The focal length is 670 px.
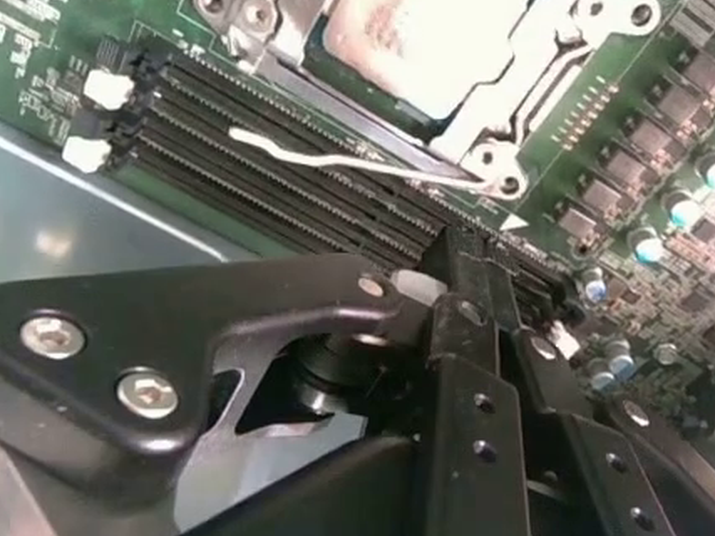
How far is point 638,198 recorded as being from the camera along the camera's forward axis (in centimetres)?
19.0

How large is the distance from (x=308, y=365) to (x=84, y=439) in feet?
0.147

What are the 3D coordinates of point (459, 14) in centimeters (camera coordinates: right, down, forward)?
(2.5, -6.2, 16.3)

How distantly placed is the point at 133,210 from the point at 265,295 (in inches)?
4.83

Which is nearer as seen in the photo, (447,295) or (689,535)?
(689,535)

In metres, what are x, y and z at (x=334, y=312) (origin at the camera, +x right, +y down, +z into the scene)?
(-0.003, 0.007, 0.101)

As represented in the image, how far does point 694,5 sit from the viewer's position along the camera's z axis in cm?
16.2

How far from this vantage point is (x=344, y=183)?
19.9cm

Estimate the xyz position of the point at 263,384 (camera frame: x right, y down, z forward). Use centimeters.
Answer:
(-1.5, 1.9, 10.7)

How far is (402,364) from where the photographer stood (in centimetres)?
11.1

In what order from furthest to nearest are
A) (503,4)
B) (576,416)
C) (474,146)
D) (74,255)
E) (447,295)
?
(74,255) > (474,146) > (503,4) > (447,295) > (576,416)

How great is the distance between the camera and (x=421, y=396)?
0.311ft

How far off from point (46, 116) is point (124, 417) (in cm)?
15.9

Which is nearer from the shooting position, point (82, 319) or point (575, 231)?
point (82, 319)

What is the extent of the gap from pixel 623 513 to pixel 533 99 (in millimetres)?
123

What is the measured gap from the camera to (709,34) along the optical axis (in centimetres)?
16.5

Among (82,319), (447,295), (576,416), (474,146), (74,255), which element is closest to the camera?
(82,319)

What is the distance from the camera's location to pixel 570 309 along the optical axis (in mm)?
198

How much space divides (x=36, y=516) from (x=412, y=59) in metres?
0.137

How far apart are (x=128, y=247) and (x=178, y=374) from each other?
13.3 centimetres

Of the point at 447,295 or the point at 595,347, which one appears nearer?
the point at 447,295

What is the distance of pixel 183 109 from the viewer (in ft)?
0.623

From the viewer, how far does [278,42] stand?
0.571 feet
